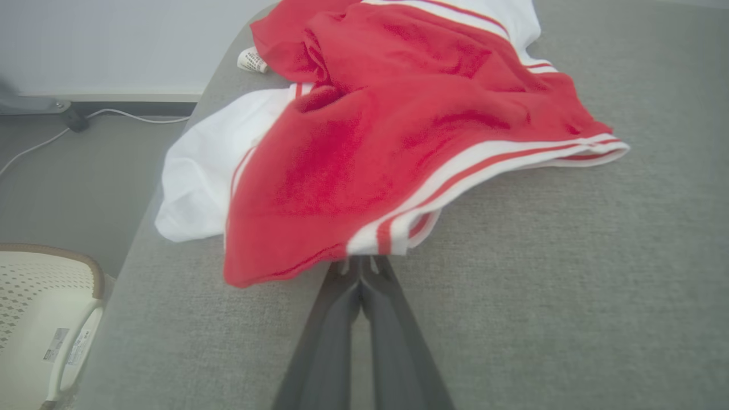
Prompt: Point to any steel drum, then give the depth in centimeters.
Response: I can't spot any steel drum.

